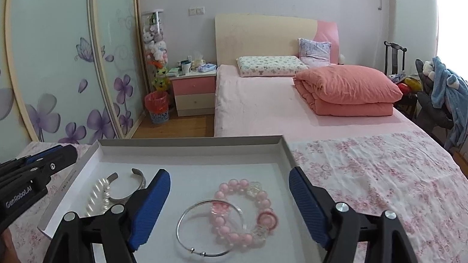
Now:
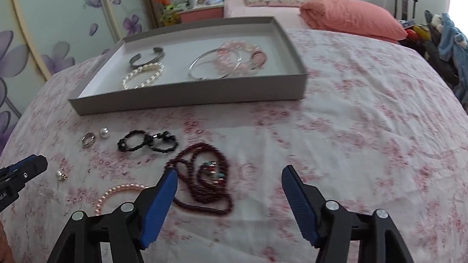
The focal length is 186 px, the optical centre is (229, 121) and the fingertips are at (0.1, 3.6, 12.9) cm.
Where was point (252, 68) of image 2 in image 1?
[259, 237]
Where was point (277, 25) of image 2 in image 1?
[286, 146]
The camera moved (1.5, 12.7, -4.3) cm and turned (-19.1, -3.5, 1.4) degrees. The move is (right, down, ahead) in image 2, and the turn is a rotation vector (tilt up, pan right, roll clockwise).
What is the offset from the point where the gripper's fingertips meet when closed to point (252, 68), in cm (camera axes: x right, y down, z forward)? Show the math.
Match in image 1: (259, 237)
Lens distortion: too large to triangulate
Depth ≈ 23.4 cm
Right of the camera = (x − centre x) × depth ÷ focal length = (252 − 229) × 23.4 ÷ 186 = 2.9 cm
Down from the camera = (y − centre y) × depth ÷ focal length = (68 − 121) × 23.4 ÷ 186 = -6.7 cm
From the fingertips = (right, down, depth) − fingertips = (2.9, -6.7, 23.4) − (0.1, 3.6, 12.9) = (2.8, -10.3, 10.5) cm
Would the fingertips close on that exact spot? no
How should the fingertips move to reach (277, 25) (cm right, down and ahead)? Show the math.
Match in image 1: (286, 146)
Lens distortion: too large to triangulate
Depth ≈ 28.4 cm
Right of the camera ≈ 8.3 cm
Down from the camera ≈ -16.6 cm
From the fingertips = (right, down, depth) − fingertips = (8.3, -16.6, 28.4) − (0.1, 3.6, 12.9) = (8.2, -20.2, 15.5) cm
Would the fingertips close on that exact spot? no
